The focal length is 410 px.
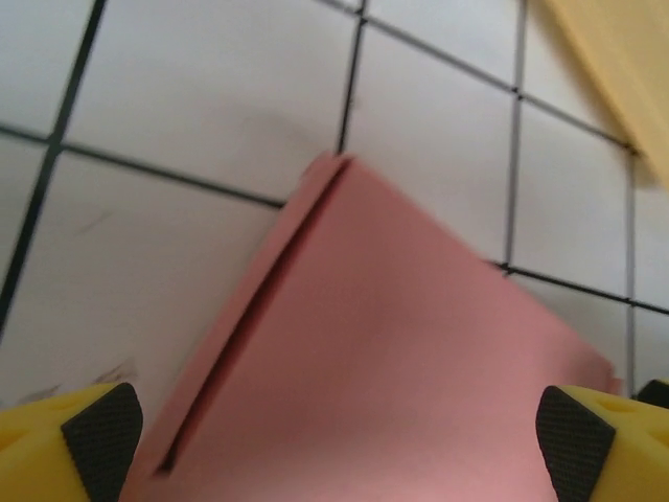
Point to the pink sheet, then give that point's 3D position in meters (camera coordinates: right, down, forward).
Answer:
(387, 356), at (0.022, 0.041, 0.164)

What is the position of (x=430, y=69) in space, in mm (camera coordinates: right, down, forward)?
(49, -91, 205)

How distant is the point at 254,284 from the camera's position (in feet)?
0.501

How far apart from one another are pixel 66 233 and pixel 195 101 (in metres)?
0.065

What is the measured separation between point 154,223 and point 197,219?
15 millimetres

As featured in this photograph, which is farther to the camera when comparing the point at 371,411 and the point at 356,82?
the point at 356,82

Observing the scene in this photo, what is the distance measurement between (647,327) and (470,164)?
0.514ft

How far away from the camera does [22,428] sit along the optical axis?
71 millimetres

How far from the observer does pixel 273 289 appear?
0.495 ft

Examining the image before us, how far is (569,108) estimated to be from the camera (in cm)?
24.6

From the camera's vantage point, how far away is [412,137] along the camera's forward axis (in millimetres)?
195

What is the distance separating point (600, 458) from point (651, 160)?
0.772ft

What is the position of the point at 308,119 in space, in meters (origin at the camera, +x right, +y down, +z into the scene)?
(-0.010, -0.056, 0.174)

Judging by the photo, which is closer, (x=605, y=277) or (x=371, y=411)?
(x=371, y=411)

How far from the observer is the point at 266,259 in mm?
156

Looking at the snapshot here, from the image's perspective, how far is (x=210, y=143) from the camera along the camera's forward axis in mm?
156

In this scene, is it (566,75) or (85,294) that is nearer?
(85,294)

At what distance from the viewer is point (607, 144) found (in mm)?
257
